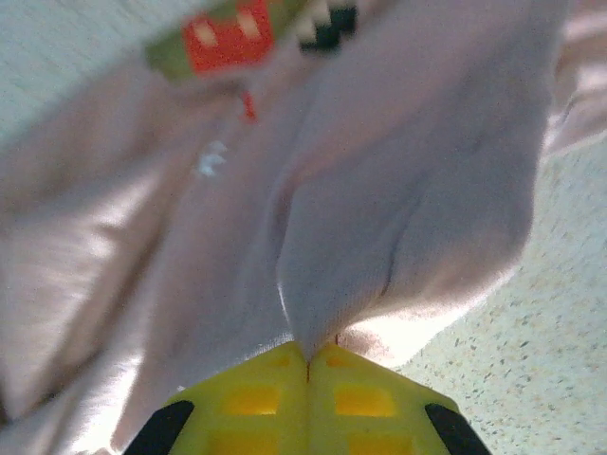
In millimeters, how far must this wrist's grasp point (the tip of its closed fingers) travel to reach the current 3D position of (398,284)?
56

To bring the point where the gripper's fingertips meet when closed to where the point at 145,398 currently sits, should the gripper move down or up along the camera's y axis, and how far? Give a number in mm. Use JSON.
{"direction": "down", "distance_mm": 56}

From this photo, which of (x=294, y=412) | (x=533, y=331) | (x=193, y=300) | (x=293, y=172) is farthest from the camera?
(x=533, y=331)

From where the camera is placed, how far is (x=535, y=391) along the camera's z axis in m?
0.24

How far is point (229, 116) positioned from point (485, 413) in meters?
0.24

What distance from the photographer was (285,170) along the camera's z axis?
16.7 cm

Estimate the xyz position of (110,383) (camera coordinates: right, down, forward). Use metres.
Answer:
(-0.100, 0.081, 0.189)

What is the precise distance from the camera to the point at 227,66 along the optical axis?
0.573 feet

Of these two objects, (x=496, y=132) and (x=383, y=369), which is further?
(x=496, y=132)

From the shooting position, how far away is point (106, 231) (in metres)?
0.18

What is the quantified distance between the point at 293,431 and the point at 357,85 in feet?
0.48

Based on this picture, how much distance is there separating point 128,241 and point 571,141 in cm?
24.9

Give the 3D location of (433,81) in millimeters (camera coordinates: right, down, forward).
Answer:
(60, -67, 169)

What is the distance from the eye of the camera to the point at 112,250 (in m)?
0.18

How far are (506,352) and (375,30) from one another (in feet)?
0.67

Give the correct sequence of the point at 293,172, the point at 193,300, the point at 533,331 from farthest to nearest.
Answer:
the point at 533,331 → the point at 193,300 → the point at 293,172

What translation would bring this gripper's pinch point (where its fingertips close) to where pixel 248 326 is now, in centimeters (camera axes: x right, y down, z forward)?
(-2.8, 1.3, 8.3)

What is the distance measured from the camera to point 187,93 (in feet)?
0.59

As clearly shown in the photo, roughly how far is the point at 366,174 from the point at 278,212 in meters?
0.04

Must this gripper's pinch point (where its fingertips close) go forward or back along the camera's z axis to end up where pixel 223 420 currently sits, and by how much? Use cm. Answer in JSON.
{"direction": "back", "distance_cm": 3.5}

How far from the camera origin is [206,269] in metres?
0.19

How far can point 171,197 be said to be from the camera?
0.18m

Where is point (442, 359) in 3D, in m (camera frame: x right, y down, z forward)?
(0.086, 0.082, 0.228)

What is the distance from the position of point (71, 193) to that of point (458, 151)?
18.7 centimetres

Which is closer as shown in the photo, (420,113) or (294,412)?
(294,412)

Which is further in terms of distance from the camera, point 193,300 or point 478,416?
point 478,416

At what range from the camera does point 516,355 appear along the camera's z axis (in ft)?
0.76
